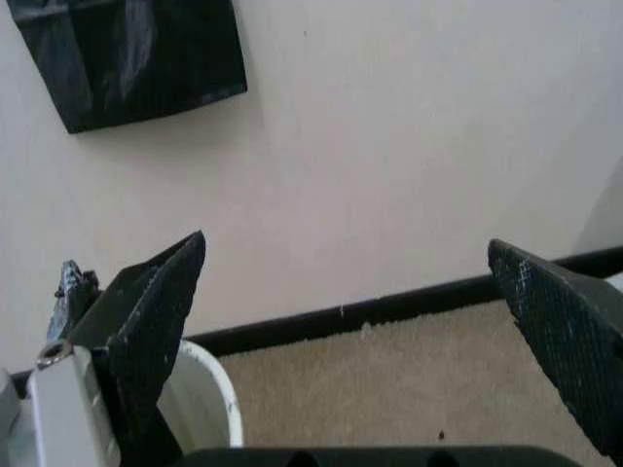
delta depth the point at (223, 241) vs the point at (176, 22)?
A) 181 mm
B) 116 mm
A
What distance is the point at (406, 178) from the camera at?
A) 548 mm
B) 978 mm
A
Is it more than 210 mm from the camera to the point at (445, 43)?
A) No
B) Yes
B
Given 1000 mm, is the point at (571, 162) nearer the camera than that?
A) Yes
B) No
A
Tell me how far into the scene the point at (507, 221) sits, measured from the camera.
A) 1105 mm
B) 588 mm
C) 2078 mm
B
